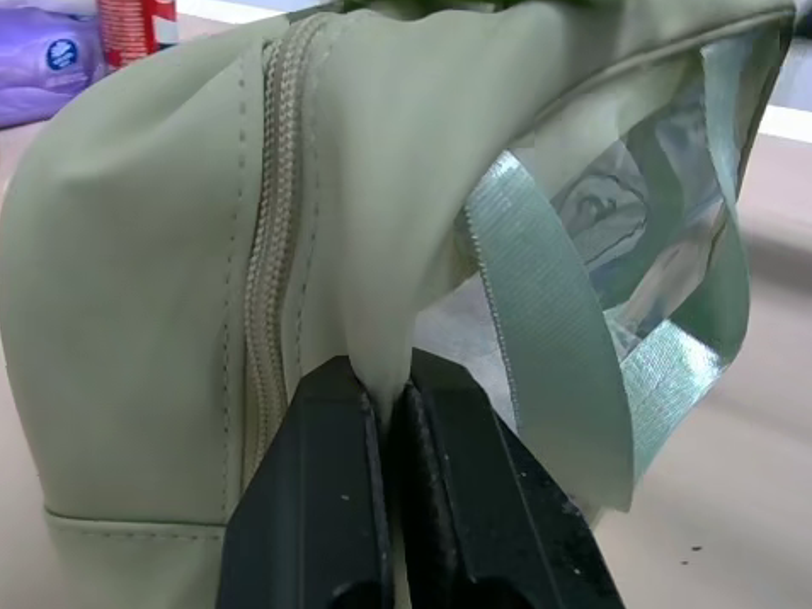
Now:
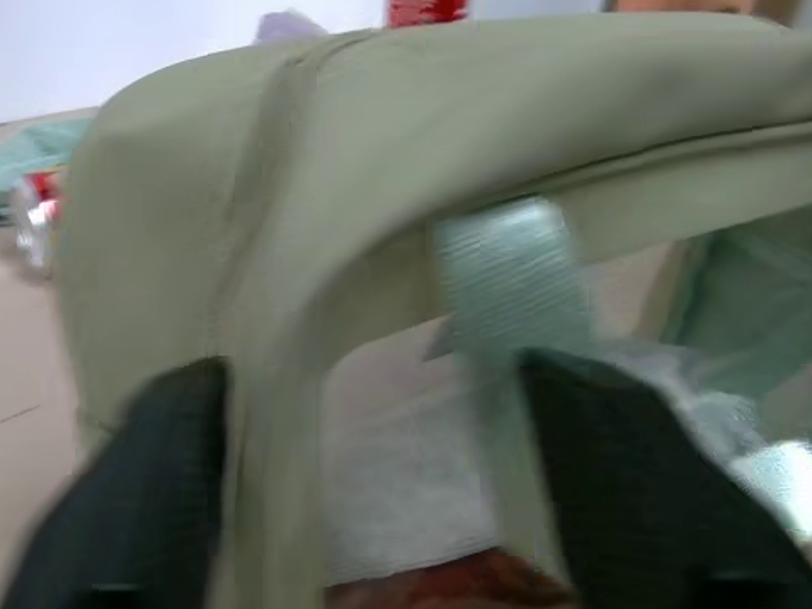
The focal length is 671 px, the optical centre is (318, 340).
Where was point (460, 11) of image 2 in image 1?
out of view
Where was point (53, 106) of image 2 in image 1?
out of view
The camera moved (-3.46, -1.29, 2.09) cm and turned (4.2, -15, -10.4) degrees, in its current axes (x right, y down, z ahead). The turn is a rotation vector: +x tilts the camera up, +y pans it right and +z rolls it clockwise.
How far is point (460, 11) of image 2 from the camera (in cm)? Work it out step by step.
In image 1: out of view, so can't triangulate
Depth by eye ~ 44.4 cm
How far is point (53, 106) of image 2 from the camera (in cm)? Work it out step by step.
In image 1: out of view, so can't triangulate
Depth by eye ~ 57.8 cm
